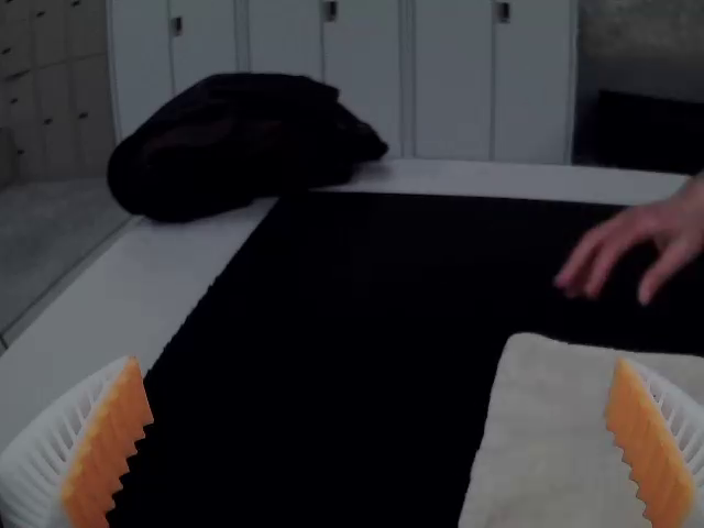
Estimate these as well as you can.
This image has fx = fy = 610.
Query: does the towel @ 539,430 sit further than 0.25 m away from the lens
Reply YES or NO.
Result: YES
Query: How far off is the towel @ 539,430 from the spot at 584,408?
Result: About 0.05 m.
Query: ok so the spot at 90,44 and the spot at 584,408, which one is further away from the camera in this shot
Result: The spot at 90,44 is farther.
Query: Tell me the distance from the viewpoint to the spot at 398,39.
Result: The depth is 3.08 m.
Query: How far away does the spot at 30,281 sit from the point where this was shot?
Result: 2.27 m from the camera.
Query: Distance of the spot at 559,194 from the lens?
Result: 0.92 m, roughly.
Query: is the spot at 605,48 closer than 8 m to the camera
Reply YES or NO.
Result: YES
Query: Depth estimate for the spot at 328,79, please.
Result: The camera is 3.22 m from the spot at 328,79.
